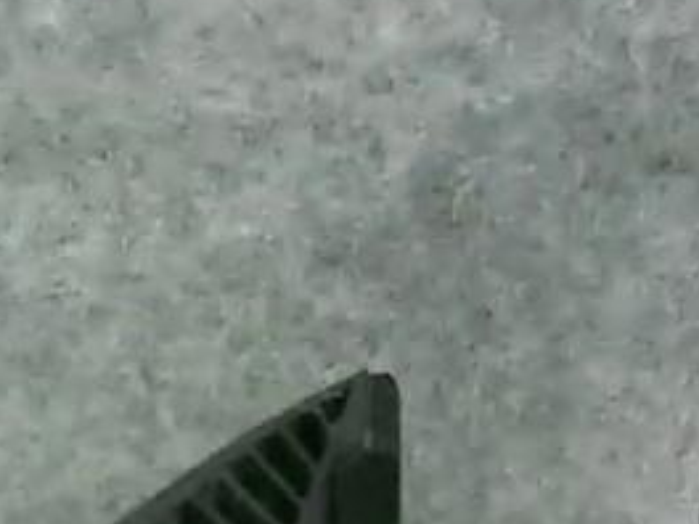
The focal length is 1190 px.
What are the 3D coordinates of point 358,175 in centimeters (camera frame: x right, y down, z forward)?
(0.1, -1.3, 18.7)

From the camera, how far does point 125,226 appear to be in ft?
0.597

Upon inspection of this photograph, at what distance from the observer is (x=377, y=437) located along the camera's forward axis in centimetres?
11.9

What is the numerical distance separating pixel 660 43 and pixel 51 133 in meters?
0.098

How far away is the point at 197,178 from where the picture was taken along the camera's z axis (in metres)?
0.183

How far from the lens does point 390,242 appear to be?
0.188 metres

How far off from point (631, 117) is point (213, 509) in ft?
0.370

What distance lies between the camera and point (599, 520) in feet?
0.631

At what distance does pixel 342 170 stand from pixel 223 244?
0.021 m

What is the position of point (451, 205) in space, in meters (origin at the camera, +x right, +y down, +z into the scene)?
(0.016, -0.009, 0.189)

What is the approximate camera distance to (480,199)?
190 mm

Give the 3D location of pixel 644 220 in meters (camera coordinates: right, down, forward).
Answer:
(0.049, -0.007, 0.194)

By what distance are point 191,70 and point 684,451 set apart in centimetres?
10.0

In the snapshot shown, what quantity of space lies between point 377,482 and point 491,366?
0.073 m

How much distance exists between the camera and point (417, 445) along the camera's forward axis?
0.188 metres

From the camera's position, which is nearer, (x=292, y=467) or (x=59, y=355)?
(x=292, y=467)

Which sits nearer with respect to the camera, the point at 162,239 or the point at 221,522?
the point at 221,522

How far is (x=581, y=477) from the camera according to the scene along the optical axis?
0.630 ft

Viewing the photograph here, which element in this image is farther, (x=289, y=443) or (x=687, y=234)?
(x=687, y=234)

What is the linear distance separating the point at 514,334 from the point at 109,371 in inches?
2.45

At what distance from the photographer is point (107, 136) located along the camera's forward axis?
0.182 m
